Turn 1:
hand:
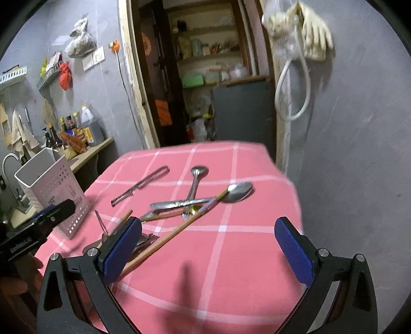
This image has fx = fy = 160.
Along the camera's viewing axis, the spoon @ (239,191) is 23.4 centimetres out.
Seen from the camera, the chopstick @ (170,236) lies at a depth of 19.4 centimetres.
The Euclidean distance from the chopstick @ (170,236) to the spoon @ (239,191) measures 11.9 centimetres.
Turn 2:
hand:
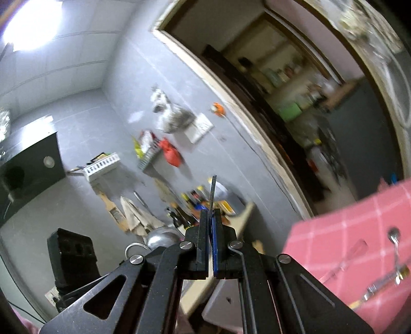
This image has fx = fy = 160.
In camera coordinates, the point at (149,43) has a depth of 70.0 centimetres.
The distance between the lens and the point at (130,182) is 100.2 centimetres.
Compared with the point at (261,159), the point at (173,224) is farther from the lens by 33.9 centimetres.
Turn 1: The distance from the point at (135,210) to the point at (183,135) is 142.9 centimetres.
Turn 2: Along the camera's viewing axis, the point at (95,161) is 86.6 centimetres out.
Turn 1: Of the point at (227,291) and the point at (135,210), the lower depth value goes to the point at (227,291).
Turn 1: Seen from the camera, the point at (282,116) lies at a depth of 61.8 centimetres.
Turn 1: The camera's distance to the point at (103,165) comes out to 90.1 centimetres.
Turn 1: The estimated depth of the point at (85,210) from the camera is 26.7 centimetres.
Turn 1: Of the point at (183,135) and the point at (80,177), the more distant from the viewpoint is the point at (183,135).
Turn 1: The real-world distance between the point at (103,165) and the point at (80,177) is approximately 21.8 centimetres.
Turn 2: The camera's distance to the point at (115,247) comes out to 75.0 centimetres.
